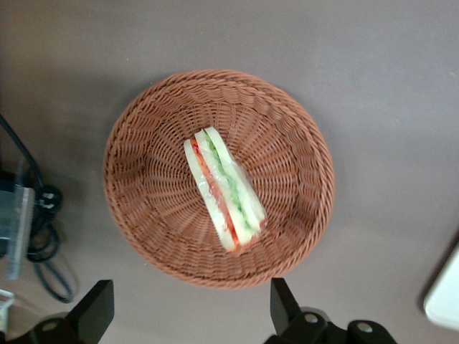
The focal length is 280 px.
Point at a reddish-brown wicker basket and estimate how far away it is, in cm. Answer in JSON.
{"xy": [143, 187], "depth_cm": 40.1}
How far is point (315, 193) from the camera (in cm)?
34.7
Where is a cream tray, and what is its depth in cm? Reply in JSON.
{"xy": [444, 302], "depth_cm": 42.1}
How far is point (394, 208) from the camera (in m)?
0.388
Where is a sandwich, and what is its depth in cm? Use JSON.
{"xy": [224, 190], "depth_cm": 30.4}
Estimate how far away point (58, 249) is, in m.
0.465
